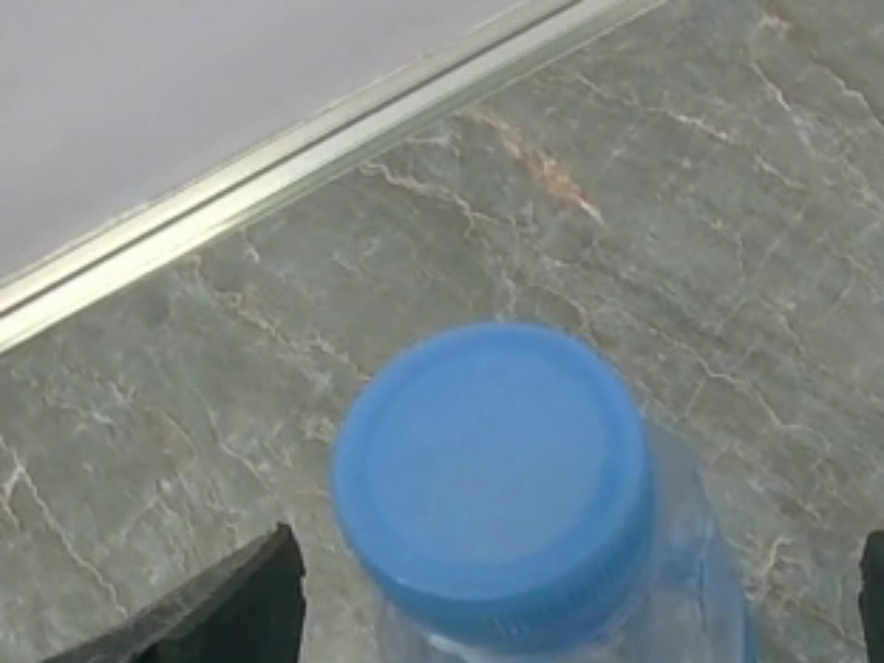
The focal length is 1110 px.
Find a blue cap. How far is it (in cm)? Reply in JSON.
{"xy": [491, 477], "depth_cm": 10.8}
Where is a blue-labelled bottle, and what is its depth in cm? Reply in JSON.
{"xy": [534, 534], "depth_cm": 10.6}
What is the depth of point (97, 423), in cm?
36.9
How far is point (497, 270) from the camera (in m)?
0.375
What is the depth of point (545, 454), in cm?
10.9
